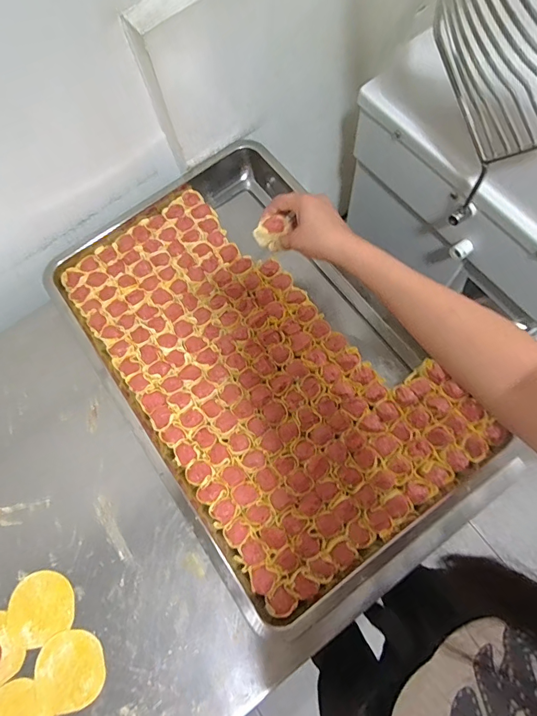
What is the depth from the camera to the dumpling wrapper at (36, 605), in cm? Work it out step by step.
Edges: (40, 571), (40, 648)
Physical span across the line of sight ~ 9.6 cm
Span in the image = 648 - 571 = 77 px
Focal length ~ 410 px
Depth = focal length * physical span / span in the image = 410 * 9.6 / 77 = 51.1 cm
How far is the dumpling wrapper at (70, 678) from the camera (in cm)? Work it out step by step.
Edges: (70, 629), (70, 713)
Physical span across the line of sight ~ 10.0 cm
Span in the image = 713 - 629 = 84 px
Depth = focal length * physical span / span in the image = 410 * 10.0 / 84 = 48.8 cm
